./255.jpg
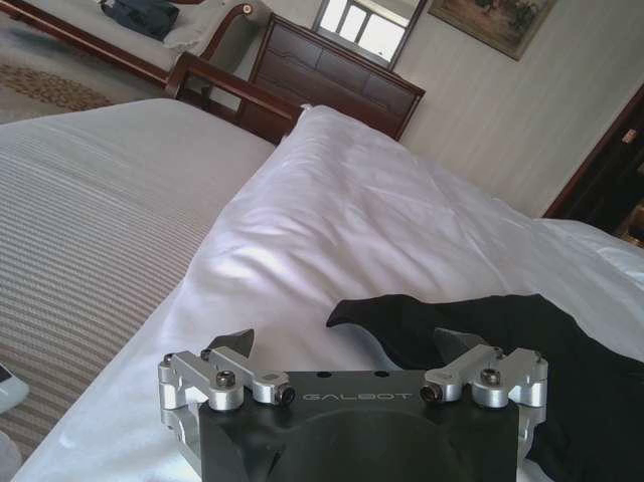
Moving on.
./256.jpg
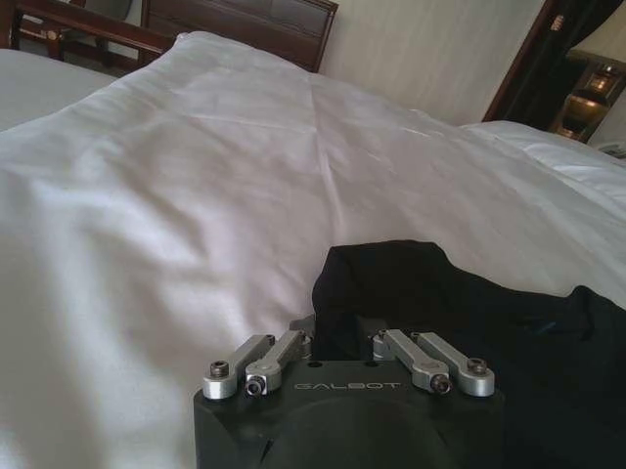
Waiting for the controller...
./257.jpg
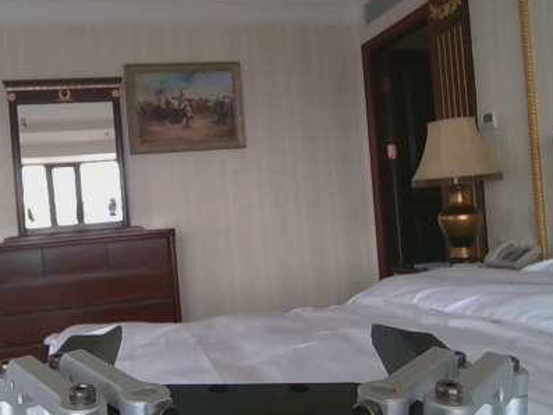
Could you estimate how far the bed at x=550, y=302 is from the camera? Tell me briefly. Close to 4.5ft.
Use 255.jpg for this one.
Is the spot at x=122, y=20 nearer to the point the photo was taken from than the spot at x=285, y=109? no
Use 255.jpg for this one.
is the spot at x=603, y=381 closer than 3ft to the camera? yes
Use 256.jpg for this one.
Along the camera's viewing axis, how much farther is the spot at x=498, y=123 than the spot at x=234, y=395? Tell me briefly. 4.3ft.
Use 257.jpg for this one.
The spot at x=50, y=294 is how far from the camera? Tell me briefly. Maybe 9.7ft.
